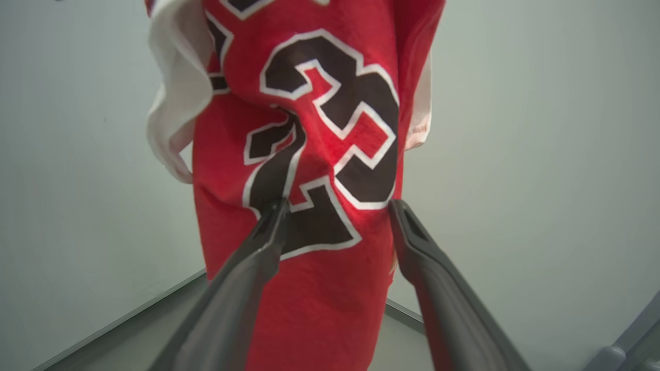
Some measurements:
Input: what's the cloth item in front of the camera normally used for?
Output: Wearing, it looks like a sports jersey.
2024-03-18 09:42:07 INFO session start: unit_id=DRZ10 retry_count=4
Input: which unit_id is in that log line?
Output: DRZ10
Input: Who's farther from the camera here, the surface at (107, 132) or the surface at (402, 316)?
Output: the surface at (402, 316)
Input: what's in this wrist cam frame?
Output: A red garment with white parts and black, white-outlined lettering or numbers hangs at the gripper's two dark fingers, with pale walls behind it.
Input: From the camera, how far is the pale grey wall at (542, 154), in inches?
Output: 17.9 in
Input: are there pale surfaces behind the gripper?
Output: Yes, pale walls.
Input: Estimate the camera's range to the surface at (109, 216). Answer in inches.
Output: 18.5 in
